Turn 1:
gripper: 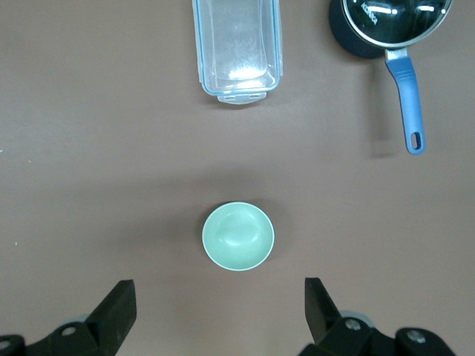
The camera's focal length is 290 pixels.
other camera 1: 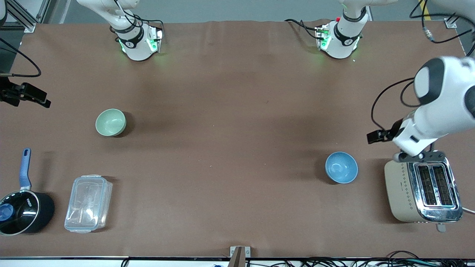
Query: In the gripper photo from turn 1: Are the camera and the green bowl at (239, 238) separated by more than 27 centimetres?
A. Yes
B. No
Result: A. Yes
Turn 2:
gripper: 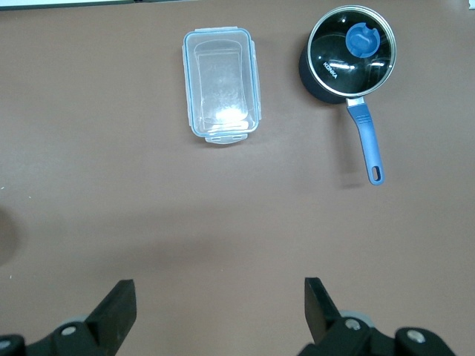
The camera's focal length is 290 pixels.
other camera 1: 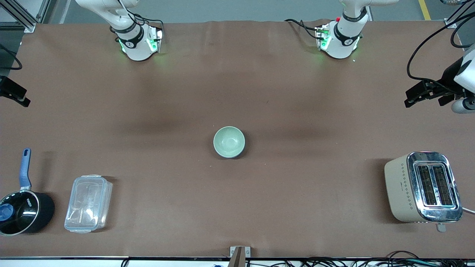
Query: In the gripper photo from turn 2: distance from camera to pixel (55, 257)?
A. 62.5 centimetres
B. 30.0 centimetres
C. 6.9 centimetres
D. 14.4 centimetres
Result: A. 62.5 centimetres
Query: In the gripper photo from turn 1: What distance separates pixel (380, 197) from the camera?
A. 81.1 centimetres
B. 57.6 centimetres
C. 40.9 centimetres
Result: B. 57.6 centimetres
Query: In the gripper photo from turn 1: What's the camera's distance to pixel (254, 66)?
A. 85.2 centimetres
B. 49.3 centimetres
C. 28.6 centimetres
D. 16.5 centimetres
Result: B. 49.3 centimetres
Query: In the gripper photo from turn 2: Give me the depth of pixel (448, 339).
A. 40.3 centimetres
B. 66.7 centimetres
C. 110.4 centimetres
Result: B. 66.7 centimetres
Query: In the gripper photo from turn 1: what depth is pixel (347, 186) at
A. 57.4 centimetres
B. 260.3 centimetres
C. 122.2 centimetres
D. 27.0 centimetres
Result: A. 57.4 centimetres
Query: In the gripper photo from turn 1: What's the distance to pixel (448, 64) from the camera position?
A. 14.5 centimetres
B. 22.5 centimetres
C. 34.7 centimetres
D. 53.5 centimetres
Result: D. 53.5 centimetres
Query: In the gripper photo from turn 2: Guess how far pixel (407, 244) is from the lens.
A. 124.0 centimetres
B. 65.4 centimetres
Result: B. 65.4 centimetres
